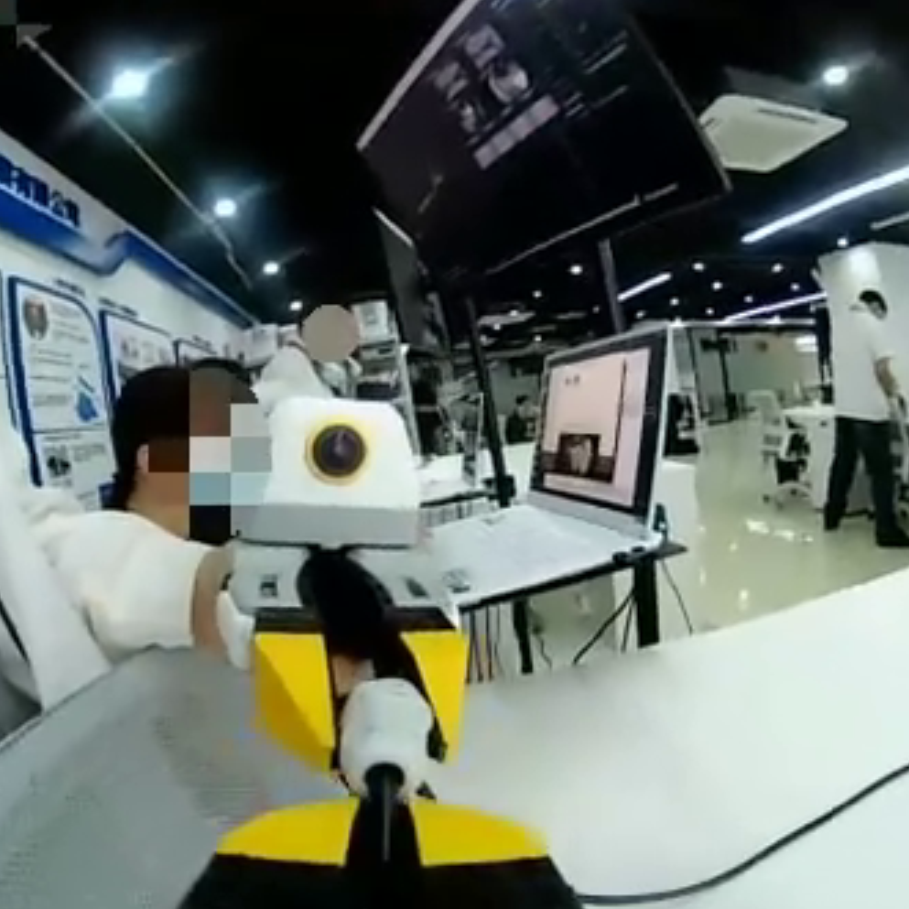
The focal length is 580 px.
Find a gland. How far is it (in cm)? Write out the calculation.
Pixel: (388, 731)
Endpoints: (339, 737), (429, 737)
Size in the image = 429 - 339 = 90 px
Physical size ≈ 2.5 cm
Distance = focal length × physical size / size in the image = 580 × 2.5 / 90 = 16.1 cm
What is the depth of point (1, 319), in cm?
166.0
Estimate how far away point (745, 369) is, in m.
4.703
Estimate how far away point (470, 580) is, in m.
0.616
